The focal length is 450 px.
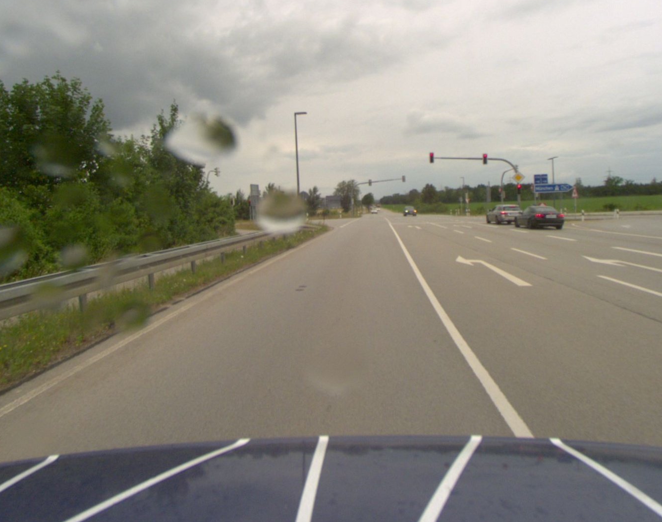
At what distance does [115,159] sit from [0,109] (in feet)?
12.0

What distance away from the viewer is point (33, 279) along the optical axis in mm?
10684

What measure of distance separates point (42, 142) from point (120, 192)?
2.91 meters

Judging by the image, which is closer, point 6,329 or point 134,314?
point 6,329

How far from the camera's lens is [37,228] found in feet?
39.6

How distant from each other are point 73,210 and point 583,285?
42.1ft

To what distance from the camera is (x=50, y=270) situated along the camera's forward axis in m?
11.2

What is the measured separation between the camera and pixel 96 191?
14.7 metres

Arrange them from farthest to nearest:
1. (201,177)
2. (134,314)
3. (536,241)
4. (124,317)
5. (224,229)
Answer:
(224,229), (201,177), (536,241), (134,314), (124,317)

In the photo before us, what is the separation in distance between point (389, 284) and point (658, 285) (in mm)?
5147

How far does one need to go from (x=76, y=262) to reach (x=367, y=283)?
821 centimetres

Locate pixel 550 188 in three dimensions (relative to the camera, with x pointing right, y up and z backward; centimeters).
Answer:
(2009, 668, -4111)

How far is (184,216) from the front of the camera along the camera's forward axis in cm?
1960

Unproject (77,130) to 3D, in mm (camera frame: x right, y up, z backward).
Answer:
(-7890, 4059, -13529)

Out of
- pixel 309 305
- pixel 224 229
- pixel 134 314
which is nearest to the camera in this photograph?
pixel 134 314

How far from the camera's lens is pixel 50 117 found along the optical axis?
1247 cm

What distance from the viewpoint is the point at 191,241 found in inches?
767

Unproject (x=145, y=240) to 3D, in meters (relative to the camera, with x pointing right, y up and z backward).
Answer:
(-6.44, 0.75, -15.62)

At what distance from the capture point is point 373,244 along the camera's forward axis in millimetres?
19460

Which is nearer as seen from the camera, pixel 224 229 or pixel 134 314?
pixel 134 314

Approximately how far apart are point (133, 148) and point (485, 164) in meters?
32.9

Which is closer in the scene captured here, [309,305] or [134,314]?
[134,314]

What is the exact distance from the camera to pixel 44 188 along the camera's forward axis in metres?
12.4
